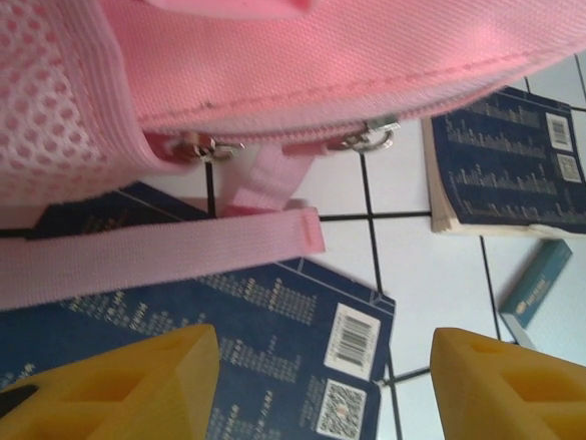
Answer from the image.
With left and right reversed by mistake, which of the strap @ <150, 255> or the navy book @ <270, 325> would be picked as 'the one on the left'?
The navy book.
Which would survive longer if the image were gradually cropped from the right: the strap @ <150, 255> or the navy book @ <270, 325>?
The strap.
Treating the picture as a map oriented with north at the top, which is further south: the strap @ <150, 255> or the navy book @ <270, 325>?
The navy book.
